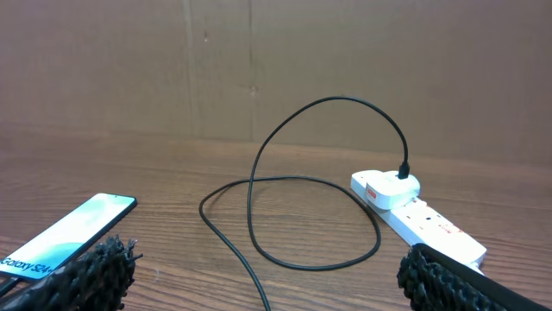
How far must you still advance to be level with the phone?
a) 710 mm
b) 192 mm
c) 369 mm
b) 192 mm
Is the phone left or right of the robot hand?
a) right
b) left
b) left
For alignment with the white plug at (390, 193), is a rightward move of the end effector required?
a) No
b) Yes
b) Yes
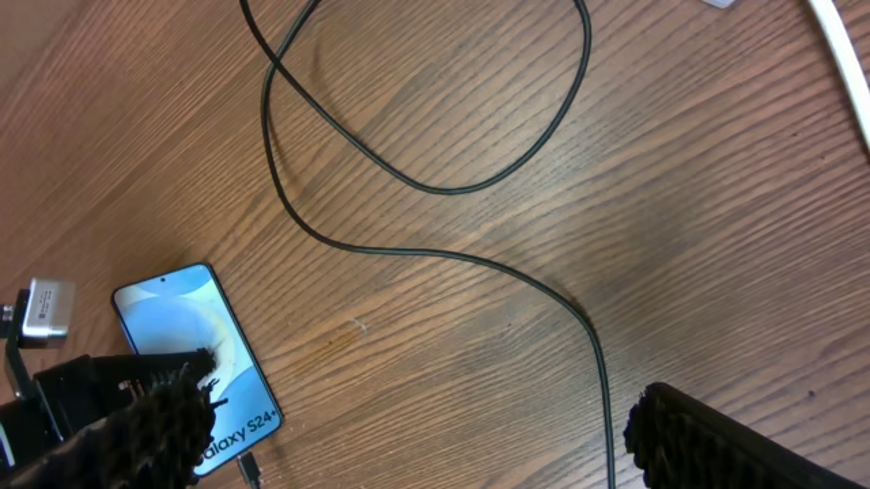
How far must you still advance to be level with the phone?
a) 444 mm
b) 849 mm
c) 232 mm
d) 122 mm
c) 232 mm
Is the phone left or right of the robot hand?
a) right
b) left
b) left
